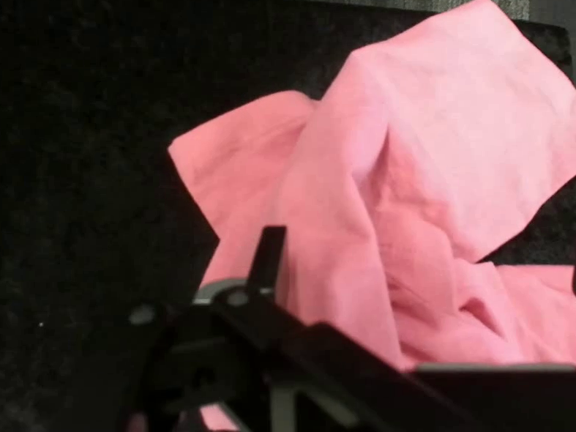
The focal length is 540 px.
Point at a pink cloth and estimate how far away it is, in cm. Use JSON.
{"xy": [425, 176], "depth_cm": 23.1}
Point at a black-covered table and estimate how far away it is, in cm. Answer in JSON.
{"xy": [44, 162], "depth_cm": 23.8}
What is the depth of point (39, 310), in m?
0.224
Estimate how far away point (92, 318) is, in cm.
22.6
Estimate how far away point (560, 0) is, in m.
1.353
